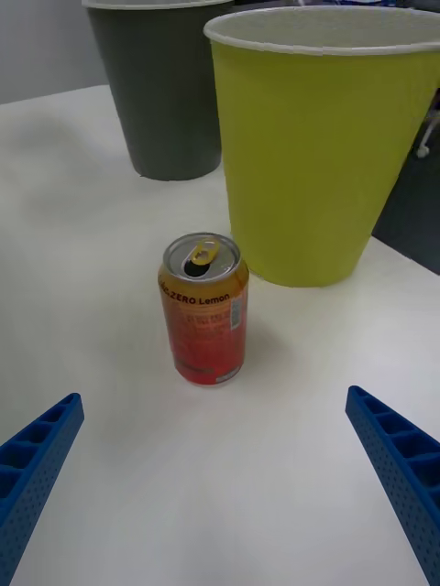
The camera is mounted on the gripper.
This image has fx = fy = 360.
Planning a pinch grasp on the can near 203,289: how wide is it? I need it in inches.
2.4
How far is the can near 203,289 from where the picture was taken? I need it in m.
0.237
